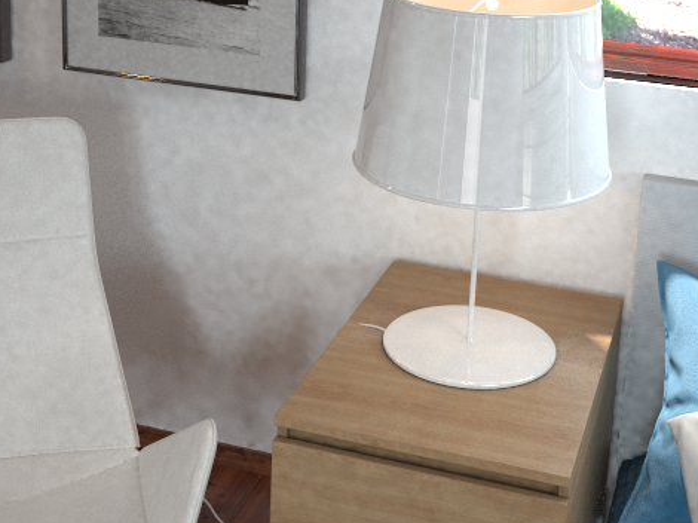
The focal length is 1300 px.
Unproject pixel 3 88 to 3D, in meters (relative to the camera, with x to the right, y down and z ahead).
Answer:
(-0.71, -0.35, 2.65)

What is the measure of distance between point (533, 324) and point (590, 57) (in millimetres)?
539

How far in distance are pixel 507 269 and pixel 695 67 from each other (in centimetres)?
51

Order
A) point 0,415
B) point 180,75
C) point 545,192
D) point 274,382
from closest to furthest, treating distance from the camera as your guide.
point 545,192
point 0,415
point 180,75
point 274,382

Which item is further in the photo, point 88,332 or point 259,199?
point 259,199

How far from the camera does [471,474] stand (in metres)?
1.90

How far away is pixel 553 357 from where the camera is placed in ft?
6.99

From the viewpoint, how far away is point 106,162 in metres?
2.64

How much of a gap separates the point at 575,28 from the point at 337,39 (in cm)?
65

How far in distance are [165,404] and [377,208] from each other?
0.66 m

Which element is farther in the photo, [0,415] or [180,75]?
[180,75]

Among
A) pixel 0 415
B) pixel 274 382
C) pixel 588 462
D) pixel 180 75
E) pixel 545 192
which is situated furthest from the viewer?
pixel 274 382

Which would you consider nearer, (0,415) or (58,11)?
(0,415)

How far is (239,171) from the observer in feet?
8.35

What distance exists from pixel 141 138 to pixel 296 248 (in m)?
0.38

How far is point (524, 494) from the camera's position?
186 cm

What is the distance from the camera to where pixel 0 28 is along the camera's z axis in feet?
8.38

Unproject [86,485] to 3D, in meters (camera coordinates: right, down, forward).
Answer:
(-0.42, 0.35, 2.18)

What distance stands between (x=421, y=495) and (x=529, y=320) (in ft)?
1.53

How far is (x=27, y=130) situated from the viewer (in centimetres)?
225

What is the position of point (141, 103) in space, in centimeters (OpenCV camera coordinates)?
(-41, -31, 256)

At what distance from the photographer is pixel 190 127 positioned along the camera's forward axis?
100 inches

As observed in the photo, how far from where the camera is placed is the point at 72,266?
7.59 ft
